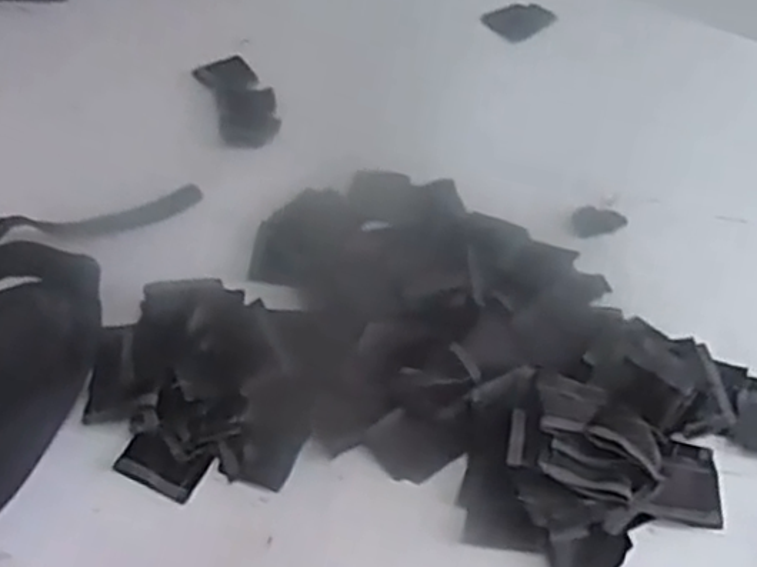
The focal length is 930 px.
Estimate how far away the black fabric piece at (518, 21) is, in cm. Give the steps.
Opposite edges: (492, 32), (551, 11)
Real span ~ 5.9 cm
Apparent span = sqrt((551 - 492)**2 + (32 - 11)**2) = 63 px
Depth = focal length * real span / apparent span = 930 * 5.9 / 63 = 87.1 cm
